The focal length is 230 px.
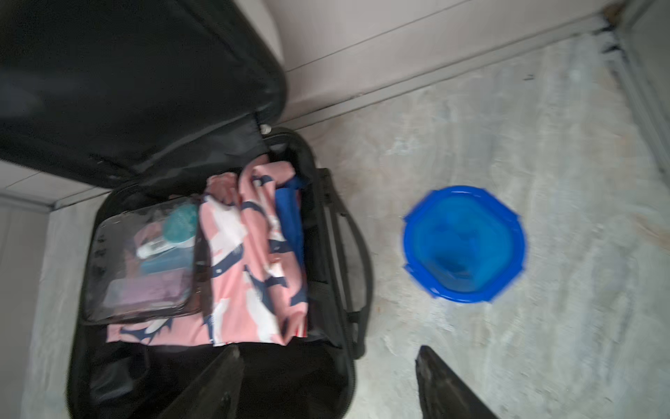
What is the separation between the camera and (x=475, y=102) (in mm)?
342

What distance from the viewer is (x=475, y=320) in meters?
0.294

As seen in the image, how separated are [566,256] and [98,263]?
24.40 inches

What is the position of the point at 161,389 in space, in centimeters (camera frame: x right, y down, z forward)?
(-24.6, 23.3, 35.6)

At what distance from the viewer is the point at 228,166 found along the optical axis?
13.49 inches

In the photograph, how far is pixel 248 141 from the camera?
0.317 metres

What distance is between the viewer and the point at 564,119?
12.02 inches

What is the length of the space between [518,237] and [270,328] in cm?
23.6

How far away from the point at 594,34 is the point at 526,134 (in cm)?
15.2

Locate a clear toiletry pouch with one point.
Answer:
(145, 261)

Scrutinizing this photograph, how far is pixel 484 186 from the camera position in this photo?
12.52 inches

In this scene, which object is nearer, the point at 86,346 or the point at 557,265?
the point at 557,265

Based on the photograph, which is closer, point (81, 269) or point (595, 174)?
point (595, 174)

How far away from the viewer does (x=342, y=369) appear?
261mm

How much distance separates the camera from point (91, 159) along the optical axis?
1.188 ft

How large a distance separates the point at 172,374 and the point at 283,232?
0.993 ft

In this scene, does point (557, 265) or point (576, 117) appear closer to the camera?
point (557, 265)

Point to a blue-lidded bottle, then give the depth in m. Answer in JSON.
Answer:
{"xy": [464, 240], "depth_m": 0.200}

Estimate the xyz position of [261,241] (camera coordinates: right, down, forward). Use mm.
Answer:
(-67, 17, 255)
